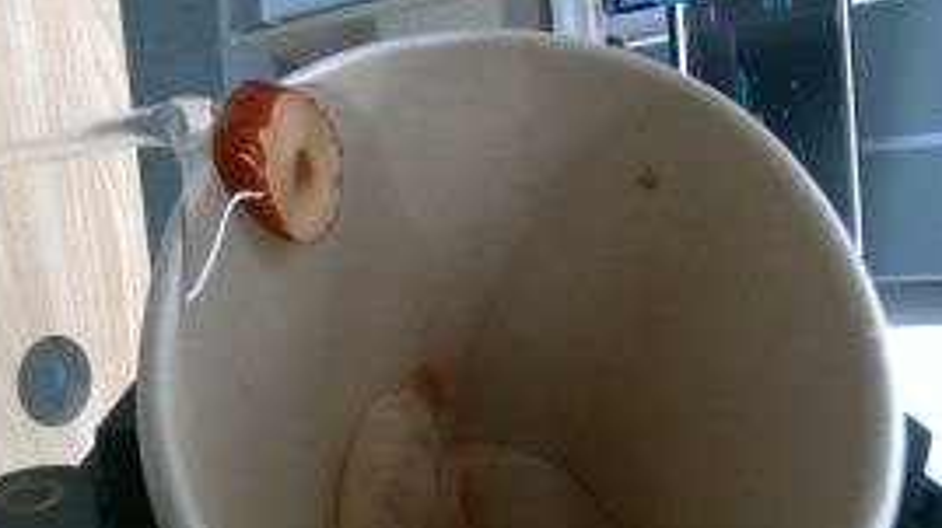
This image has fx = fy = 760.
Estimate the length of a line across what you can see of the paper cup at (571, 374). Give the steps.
True size ≈ 7.1 cm
Edge pixels: (141, 374), (887, 374)
Size in pixels = 887 - 141 = 746 px
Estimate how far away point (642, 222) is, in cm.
10.8
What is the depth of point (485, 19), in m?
1.429
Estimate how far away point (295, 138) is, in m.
0.089
